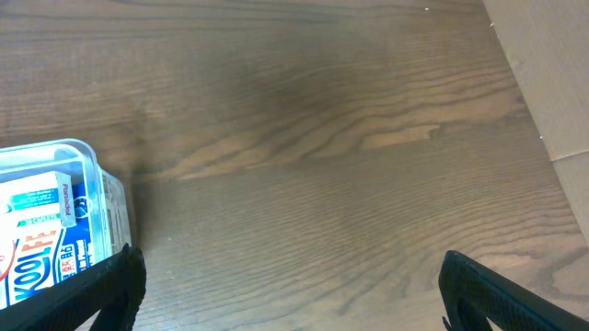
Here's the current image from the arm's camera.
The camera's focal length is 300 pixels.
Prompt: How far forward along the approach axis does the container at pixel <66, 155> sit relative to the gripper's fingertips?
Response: 16.1 centimetres from the fingertips.

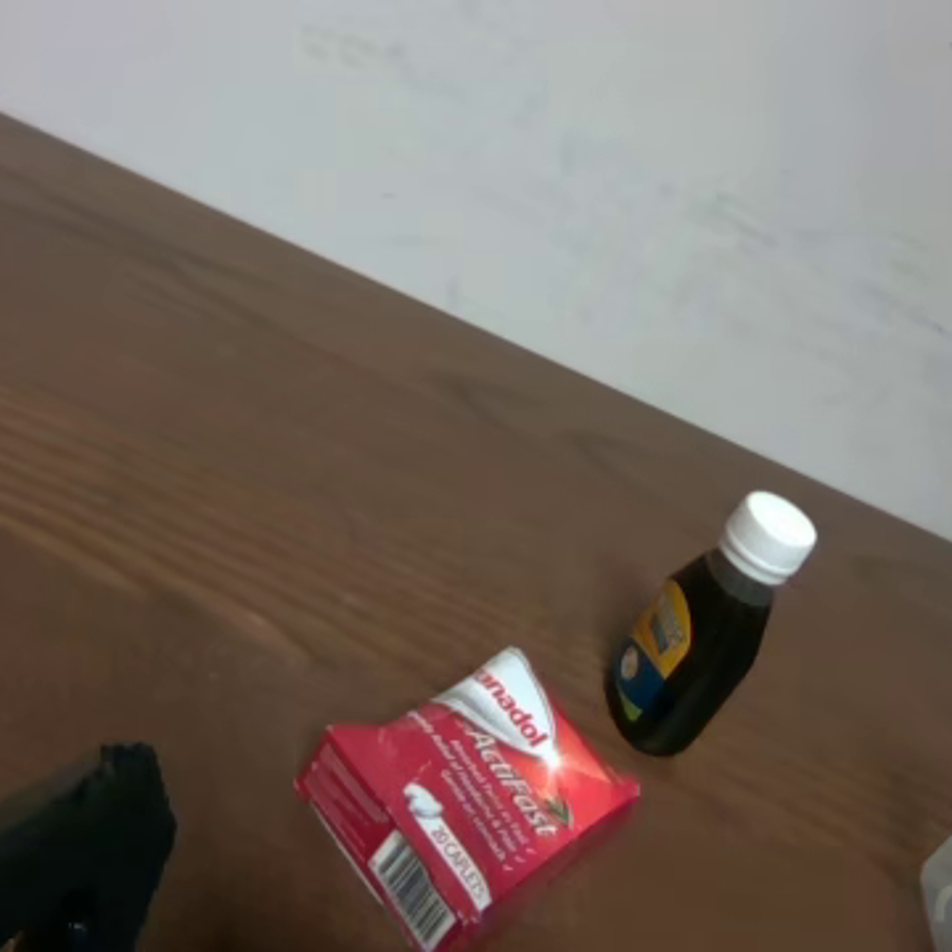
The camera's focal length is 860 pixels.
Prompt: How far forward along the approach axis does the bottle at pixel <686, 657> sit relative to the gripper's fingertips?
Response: 19.1 centimetres from the fingertips.

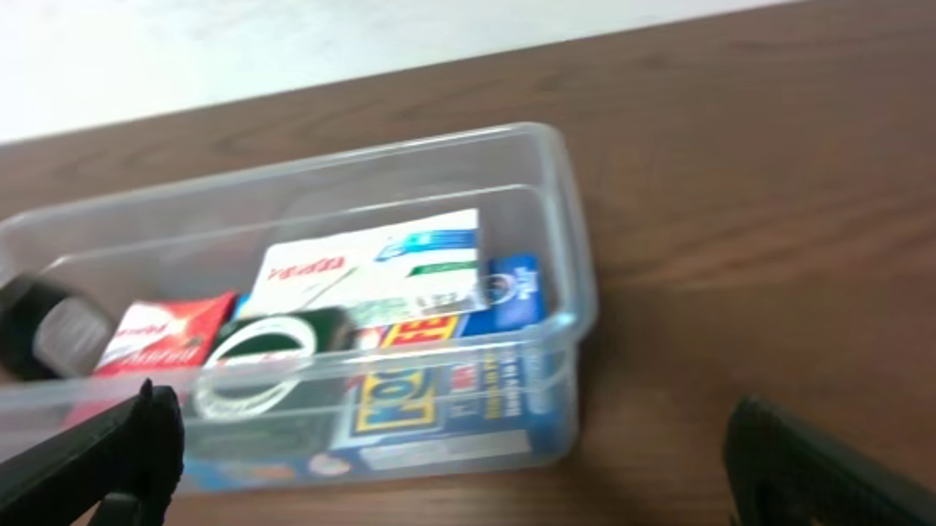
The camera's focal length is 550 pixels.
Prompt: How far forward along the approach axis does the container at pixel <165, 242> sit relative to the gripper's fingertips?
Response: 21.5 centimetres from the fingertips.

